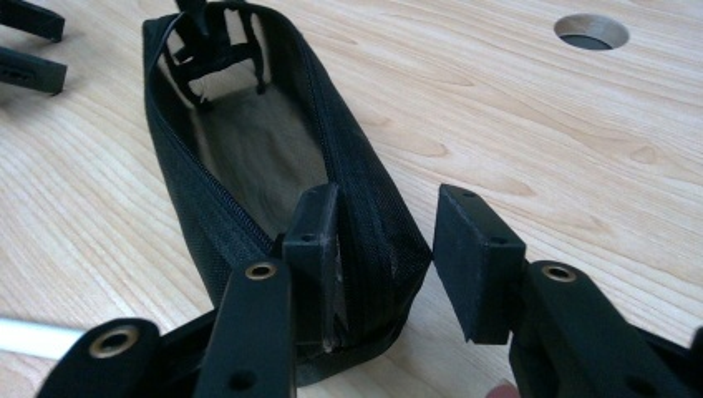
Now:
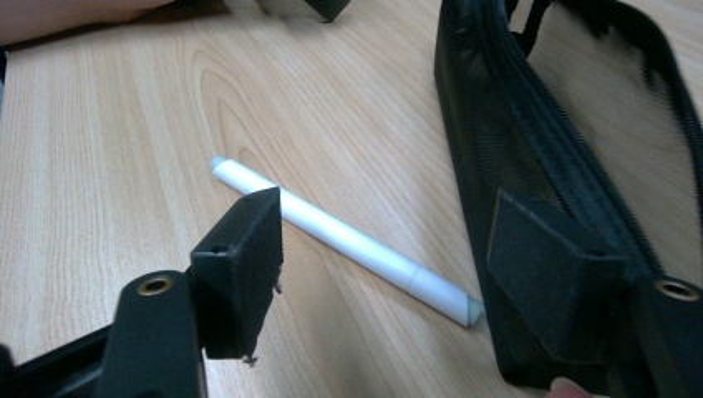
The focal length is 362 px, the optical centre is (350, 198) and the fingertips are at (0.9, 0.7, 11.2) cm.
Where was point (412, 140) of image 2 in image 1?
[140, 205]
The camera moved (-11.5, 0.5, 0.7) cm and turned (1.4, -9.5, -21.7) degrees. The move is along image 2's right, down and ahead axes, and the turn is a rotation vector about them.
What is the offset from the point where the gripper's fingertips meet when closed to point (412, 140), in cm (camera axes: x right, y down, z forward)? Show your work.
In image 1: (140, 205)
Lens distortion: small
Corrected for the turn = (140, 205) rotated by (-1.4, 9.5, 21.7) degrees = (222, 151)
Shift in x = 222 - 412 = -190 px
Pixels from centre = 222 - 350 = -128 px
Depth = (focal length * move right - pixels from centre * move ahead) / shift = (362 * (-11.5) - (-128) * 0.7) / (-190) = (-4163 - (-89.6)) / (-190) = -4073.4 / (-190) = 21.4 cm
Right of the camera = (x - centre x) * depth / focal length = (412 - 350) * 21.4 / 362 = 3.7 cm
Down from the camera = (y - centre y) * depth / focal length = (140 - 198) * 21.4 / 362 = -3.4 cm
From the fingertips = (right, down, depth) - fingertips = (3.7, -3.4, 21.4) - (0.9, 0.7, 11.2) = (2.8, -4.1, 10.2) cm
If I closed now, would that point be between the fingertips? no
